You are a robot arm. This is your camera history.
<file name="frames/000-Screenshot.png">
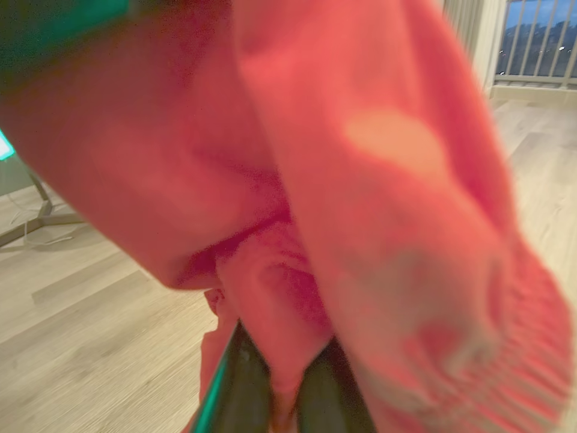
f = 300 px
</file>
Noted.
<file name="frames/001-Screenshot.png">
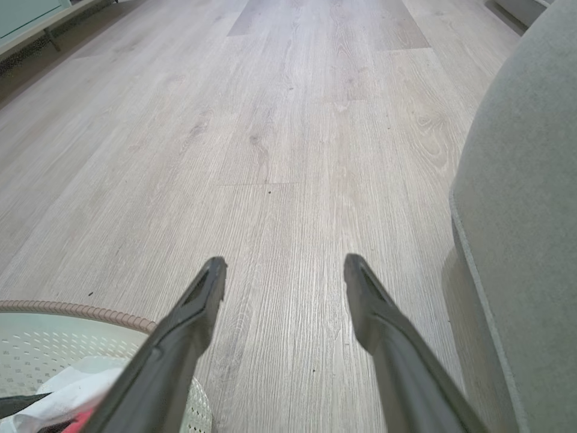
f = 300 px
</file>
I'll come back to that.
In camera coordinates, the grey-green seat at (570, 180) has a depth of 0.17 m.
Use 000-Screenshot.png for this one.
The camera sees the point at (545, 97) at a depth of 2.77 m.
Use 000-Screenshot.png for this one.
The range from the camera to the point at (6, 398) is 0.67 m.
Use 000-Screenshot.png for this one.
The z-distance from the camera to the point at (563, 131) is 2.07 m.
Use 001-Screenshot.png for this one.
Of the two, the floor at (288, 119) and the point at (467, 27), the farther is the point at (467, 27).
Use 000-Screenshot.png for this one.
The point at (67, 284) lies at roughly 1.02 m from the camera.
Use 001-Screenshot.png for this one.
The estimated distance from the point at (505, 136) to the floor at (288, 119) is 0.57 m.
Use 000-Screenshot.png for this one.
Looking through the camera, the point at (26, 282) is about 1.04 m away.
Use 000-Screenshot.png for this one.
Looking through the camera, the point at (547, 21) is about 2.70 m away.
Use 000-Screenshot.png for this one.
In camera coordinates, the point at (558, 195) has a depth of 1.31 m.
